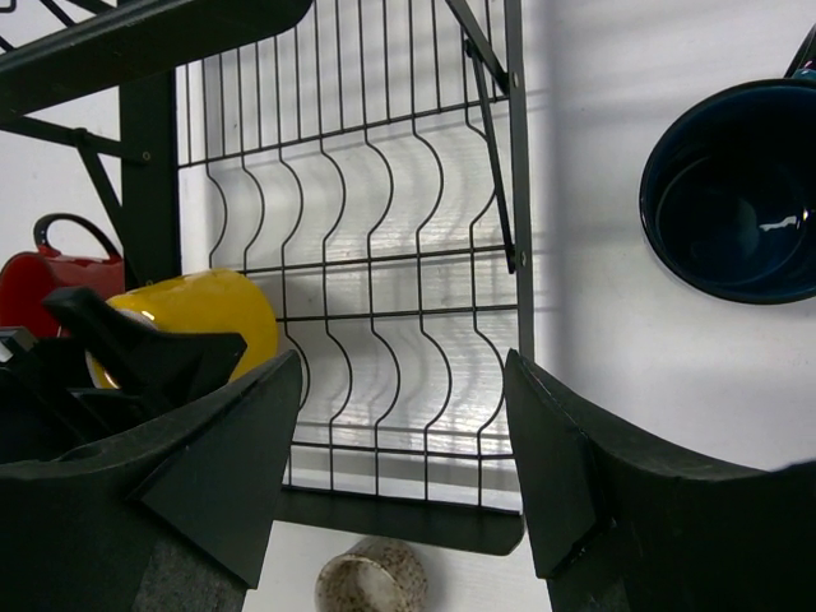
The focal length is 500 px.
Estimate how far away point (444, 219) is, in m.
0.339
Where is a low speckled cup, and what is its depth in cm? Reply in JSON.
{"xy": [378, 576], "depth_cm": 35.6}
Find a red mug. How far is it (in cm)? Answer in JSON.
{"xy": [32, 274], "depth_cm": 40.9}
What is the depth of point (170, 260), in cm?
39.3
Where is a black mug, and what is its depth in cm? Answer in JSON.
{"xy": [729, 175], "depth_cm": 27.1}
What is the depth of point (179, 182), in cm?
40.9
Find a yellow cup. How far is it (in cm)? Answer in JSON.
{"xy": [217, 300], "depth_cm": 31.6}
